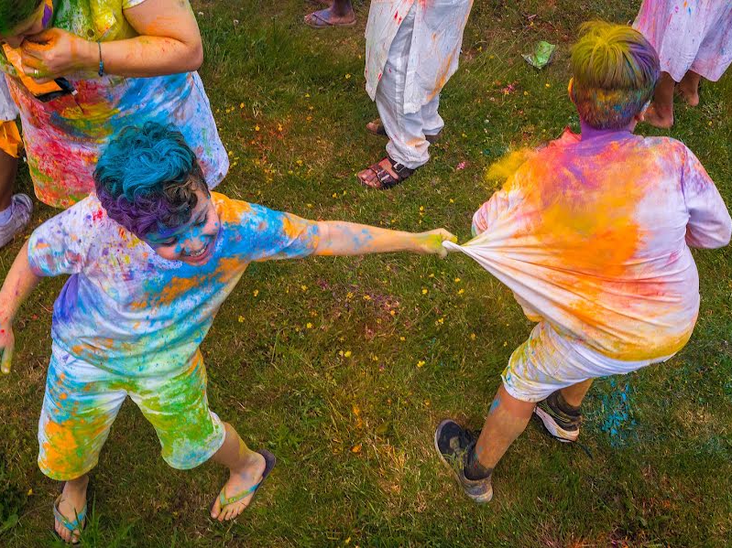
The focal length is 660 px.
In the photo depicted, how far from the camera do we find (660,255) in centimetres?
209

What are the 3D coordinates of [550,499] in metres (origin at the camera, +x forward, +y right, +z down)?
(2.92, 0.81, 1.00)

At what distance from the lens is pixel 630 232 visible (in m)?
2.02

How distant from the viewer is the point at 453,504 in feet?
9.48

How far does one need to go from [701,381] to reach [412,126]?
208cm

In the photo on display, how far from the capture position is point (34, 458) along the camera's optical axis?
288 centimetres

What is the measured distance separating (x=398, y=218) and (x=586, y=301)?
188cm

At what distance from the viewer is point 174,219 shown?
1.67m

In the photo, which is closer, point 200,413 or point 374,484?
point 200,413

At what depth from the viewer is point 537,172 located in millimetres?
2132

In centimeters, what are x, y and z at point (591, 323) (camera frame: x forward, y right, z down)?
(219, 74, 16)

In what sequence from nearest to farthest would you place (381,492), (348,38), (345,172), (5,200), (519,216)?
(519,216) → (381,492) → (5,200) → (345,172) → (348,38)

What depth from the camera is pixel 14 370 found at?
10.4 feet

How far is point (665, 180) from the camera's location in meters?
1.98

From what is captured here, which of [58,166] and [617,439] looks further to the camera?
[617,439]

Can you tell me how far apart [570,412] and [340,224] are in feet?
5.25

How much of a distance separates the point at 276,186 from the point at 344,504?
2.00m

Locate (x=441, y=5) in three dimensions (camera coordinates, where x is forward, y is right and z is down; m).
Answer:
(3.37, 0.38, -1.38)

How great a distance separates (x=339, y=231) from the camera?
2.06 metres

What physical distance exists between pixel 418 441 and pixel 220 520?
3.12ft

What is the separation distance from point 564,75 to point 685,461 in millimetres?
2997

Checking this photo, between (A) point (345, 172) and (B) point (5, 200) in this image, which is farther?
(A) point (345, 172)

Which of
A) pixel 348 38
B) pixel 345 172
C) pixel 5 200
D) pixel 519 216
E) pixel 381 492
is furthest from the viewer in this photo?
pixel 348 38
